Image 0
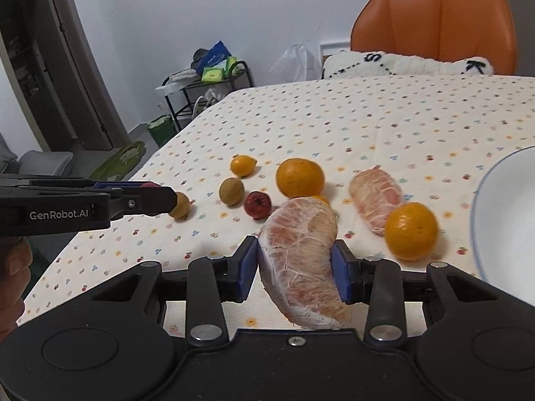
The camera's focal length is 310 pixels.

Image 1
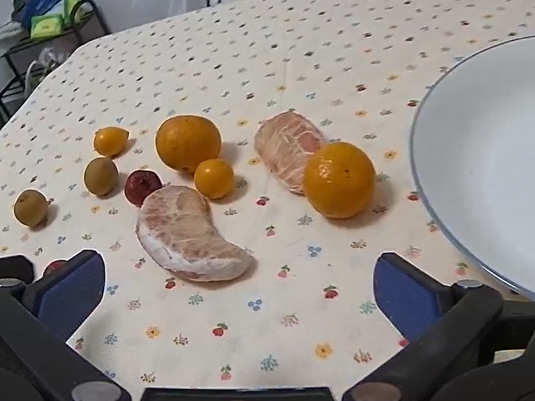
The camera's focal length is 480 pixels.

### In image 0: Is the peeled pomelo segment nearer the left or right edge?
Right

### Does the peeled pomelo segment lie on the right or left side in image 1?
Left

